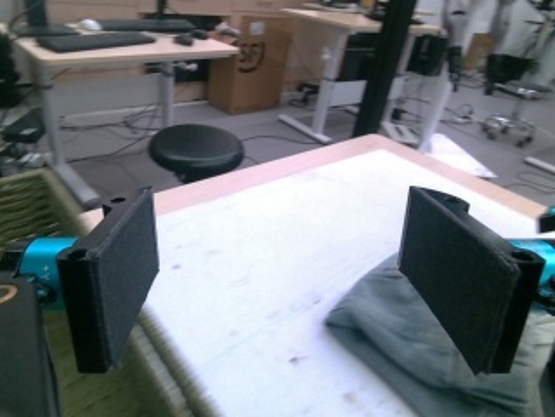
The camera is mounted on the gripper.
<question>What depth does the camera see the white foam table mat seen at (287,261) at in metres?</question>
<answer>approximately 0.429 m</answer>
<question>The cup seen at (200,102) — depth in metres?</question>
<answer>I don't see any cup in this image.</answer>
